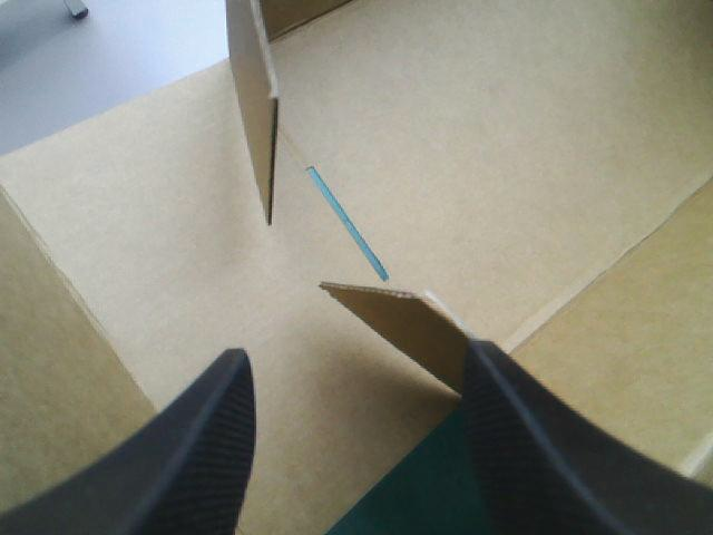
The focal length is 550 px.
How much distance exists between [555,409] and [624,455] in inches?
0.54

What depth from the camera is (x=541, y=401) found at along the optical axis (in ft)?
0.29

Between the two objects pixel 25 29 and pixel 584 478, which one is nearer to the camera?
pixel 584 478

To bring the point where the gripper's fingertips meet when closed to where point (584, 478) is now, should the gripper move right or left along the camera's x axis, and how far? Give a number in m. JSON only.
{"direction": "right", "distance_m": 0.027}

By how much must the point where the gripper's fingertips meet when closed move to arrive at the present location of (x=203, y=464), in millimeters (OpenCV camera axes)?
(-25, 3, -34)

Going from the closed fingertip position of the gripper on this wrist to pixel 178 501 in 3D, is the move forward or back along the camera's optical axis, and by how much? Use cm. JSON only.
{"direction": "back", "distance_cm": 4.5}

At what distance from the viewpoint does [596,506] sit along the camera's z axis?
0.202 feet

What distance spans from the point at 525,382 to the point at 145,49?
556 mm

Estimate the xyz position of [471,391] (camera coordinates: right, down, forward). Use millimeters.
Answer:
(24, 30, 110)

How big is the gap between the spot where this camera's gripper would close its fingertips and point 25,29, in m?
0.62

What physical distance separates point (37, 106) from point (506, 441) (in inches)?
22.69

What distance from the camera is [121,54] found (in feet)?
1.81

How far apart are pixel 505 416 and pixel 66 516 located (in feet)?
0.21

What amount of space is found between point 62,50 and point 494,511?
610 millimetres

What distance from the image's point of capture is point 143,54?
0.55 m

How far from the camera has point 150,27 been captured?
0.56 m

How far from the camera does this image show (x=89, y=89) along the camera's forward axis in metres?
0.54

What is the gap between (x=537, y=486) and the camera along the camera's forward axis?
7.7cm

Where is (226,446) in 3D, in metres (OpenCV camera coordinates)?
(-0.022, 0.036, 0.098)

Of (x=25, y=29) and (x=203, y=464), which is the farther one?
(x=25, y=29)

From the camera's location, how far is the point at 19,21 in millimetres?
582

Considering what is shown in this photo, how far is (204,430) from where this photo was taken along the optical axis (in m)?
0.09

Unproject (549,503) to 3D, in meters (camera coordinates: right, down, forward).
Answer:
(0.026, 0.034, 0.072)

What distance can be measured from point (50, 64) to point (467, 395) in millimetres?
587
